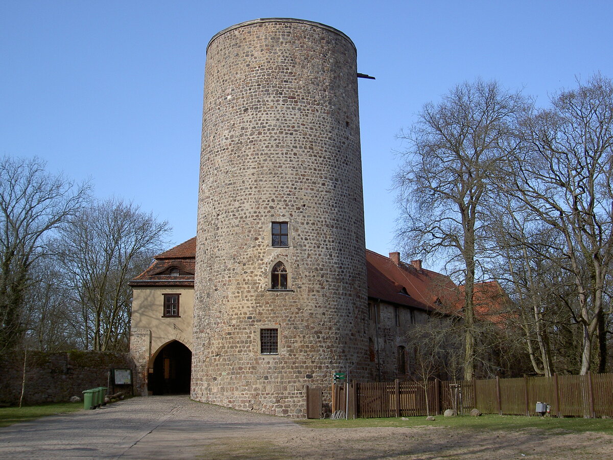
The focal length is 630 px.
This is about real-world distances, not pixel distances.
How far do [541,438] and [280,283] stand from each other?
1105cm

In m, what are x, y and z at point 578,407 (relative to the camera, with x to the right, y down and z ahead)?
(7.69, 5.03, 17.83)

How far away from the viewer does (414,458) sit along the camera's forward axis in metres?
11.1

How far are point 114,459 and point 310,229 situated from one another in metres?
13.3

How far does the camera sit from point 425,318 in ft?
117

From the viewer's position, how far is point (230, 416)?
1967 cm

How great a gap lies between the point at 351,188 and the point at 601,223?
904 cm

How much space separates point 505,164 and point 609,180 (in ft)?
11.7

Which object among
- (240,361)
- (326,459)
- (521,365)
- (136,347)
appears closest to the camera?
(326,459)

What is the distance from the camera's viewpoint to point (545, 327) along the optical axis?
69.5 ft

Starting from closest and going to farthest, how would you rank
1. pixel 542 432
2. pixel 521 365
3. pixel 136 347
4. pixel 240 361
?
pixel 542 432 → pixel 240 361 → pixel 136 347 → pixel 521 365

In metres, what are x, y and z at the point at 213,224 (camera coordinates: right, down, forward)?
(-3.50, -0.22, 23.75)

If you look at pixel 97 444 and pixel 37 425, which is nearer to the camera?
pixel 97 444

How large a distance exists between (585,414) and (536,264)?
6.10 meters

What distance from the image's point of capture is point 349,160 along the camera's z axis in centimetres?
2469

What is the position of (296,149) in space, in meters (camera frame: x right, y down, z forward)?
(-0.37, -3.01, 23.53)

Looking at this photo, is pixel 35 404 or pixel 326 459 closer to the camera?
pixel 326 459

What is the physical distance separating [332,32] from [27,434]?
59.5 feet

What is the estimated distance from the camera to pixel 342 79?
25.1 meters

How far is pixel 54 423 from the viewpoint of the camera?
1673 cm

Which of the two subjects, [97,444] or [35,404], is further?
[35,404]

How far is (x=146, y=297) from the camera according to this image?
28.3 m

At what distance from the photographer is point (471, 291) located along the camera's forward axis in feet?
77.4
